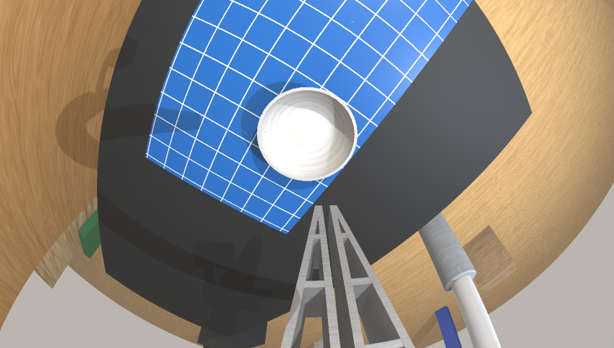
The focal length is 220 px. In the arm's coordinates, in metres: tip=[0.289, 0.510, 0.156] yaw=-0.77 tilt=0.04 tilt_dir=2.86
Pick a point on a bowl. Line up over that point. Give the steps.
Bowl: at (307, 133)
Where the gripper would land: (317, 127)
Gap right in the picture ≈ -0.011 m
Gap up in the picture ≈ -0.008 m
Picture right, in the arm's axes = (cos(yaw), sin(yaw)) = (cos(-0.77), sin(-0.77)) = (0.718, -0.696)
Picture up, in the arm's axes = (-sin(yaw), cos(yaw)) = (0.696, 0.718)
Move = gap right * picture right + gap up * picture up = -0.011 * (0.718, -0.696) + (-0.008) * (0.696, 0.718) = (-0.013, 0.002) m
Goal = tip + move = (0.289, 0.510) + (-0.013, 0.002) = (0.276, 0.512) m
Distance to move = sqrt((-0.013)^2 + 0.002^2) = 0.013 m
Lined up before moving (within 0.02 m)? 0.013 < 0.02, so yes
